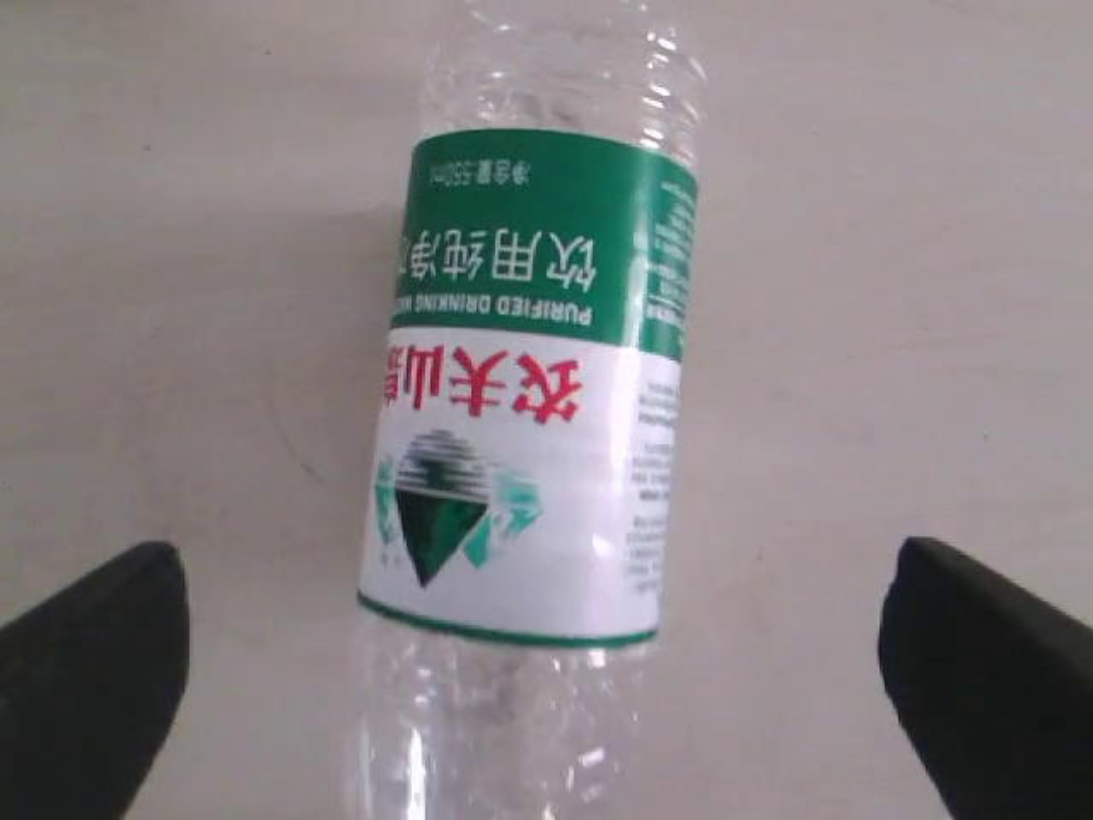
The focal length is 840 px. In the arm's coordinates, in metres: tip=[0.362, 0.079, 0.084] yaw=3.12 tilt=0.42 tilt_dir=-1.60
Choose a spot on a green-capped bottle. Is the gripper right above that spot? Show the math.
Green-capped bottle: pixel (521, 427)
Going straight down, the gripper lands at: (537, 569)
Gap right in the image ≈ -0.003 m
Gap up in the image ≈ 0.024 m
Image right, in the arm's axes = (cos(yaw), sin(yaw)) = (cos(3.12), sin(3.12)) = (-1.000, 0.022)
Image up, in the arm's axes = (-sin(yaw), cos(yaw)) = (-0.022, -1.000)
Move = gap right × image right + gap up × image up = -0.003 × (-1.000, 0.022) + 0.024 × (-0.022, -1.000) = (0.002, -0.024) m
New position = tip + move = (0.362, 0.079) + (0.002, -0.024) = (0.364, 0.055) m
Length of the move = √(0.002² + (-0.024)²) = 0.024 m
Lined up (within 0.02 m)? 0.024 ≥ 0.02, so no
